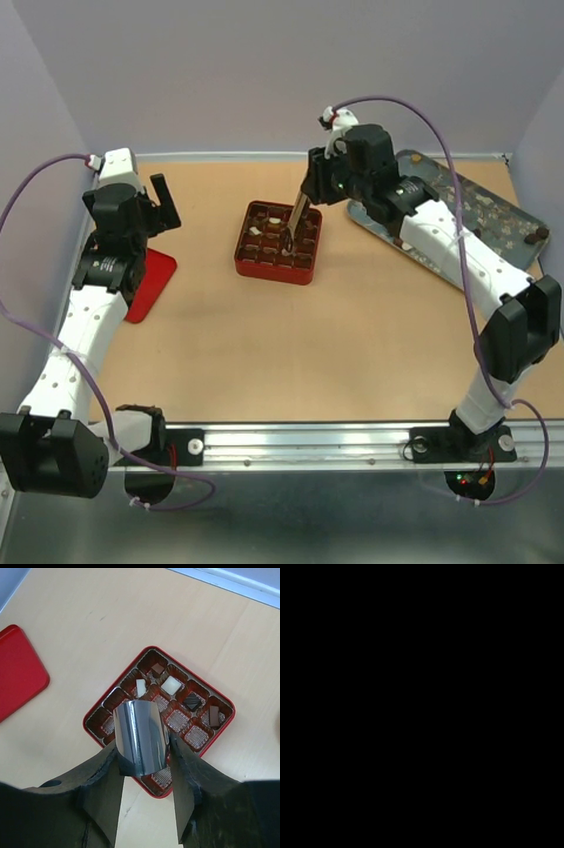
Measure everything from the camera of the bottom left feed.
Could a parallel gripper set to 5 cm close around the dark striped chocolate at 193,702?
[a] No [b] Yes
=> b
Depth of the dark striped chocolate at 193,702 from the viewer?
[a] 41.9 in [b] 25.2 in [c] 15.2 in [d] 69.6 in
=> c
